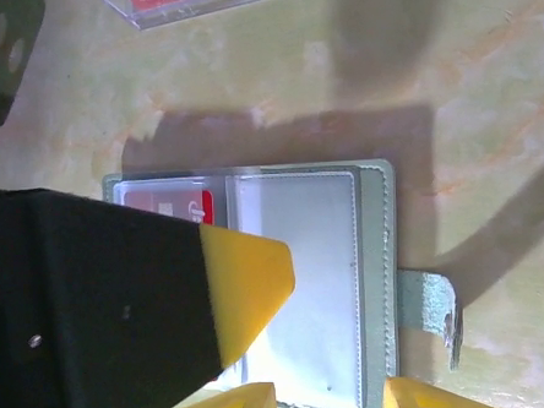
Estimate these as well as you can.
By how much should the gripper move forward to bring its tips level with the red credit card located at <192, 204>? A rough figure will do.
13 centimeters
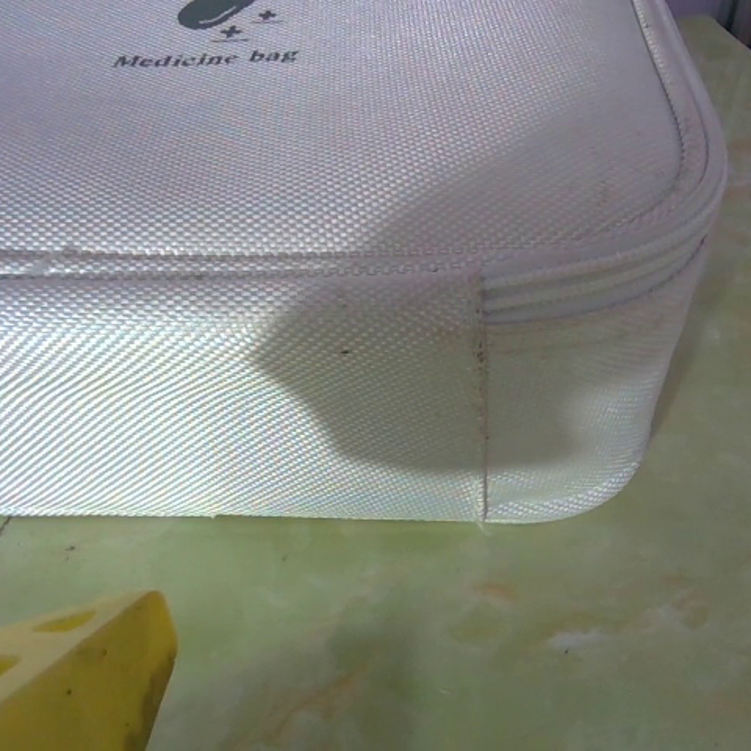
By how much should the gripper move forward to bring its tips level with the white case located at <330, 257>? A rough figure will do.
4 centimeters
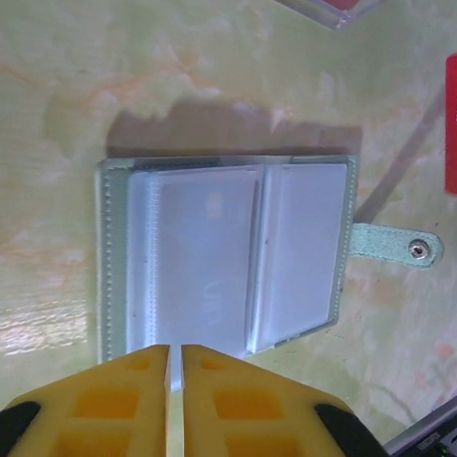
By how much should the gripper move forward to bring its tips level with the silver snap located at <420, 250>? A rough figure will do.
12 centimeters
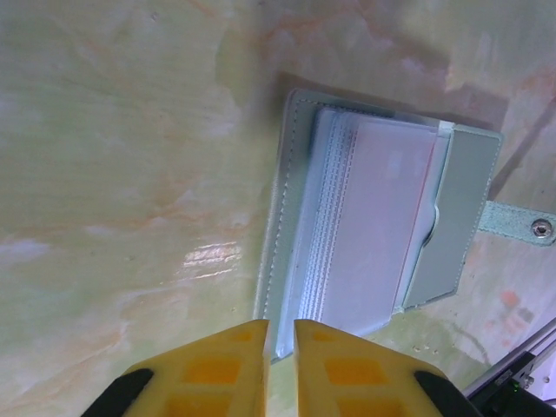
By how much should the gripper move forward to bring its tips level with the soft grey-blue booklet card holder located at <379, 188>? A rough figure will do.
5 centimeters
